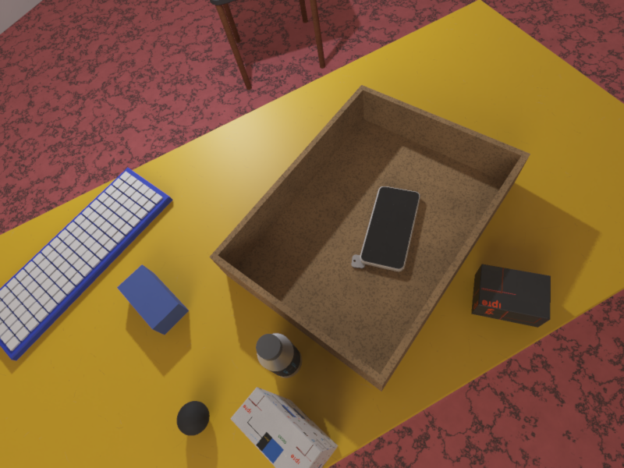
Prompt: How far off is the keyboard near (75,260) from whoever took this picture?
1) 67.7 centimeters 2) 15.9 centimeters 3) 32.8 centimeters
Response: 1

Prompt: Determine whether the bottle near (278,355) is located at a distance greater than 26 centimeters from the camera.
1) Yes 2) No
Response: 1

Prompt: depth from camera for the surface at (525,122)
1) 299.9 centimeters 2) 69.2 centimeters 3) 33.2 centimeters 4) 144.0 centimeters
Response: 2

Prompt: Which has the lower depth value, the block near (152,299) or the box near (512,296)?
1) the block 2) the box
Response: 2

